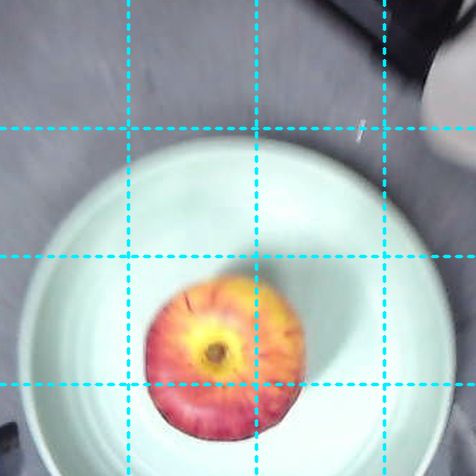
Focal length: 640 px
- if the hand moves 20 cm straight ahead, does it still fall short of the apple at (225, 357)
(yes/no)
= No.
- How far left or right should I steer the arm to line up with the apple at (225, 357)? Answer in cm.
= 0.6 left
